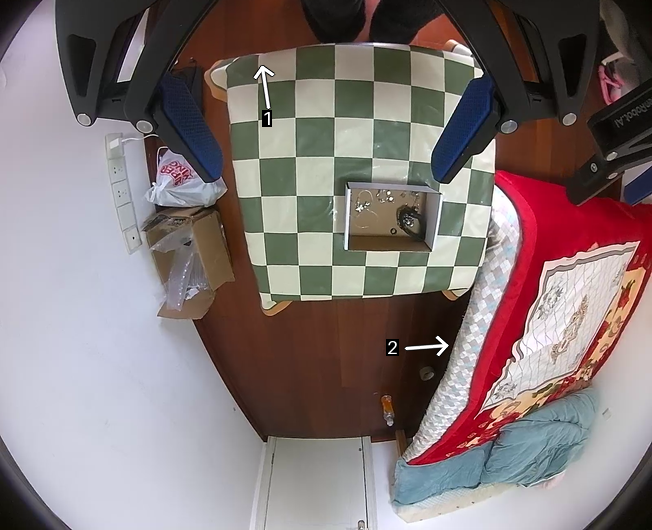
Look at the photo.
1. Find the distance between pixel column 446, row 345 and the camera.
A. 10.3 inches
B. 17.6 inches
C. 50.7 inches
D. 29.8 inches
C
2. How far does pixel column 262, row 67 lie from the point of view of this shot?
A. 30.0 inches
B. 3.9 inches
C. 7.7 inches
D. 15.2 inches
D
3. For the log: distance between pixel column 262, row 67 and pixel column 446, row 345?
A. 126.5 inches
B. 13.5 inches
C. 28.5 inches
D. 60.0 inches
D
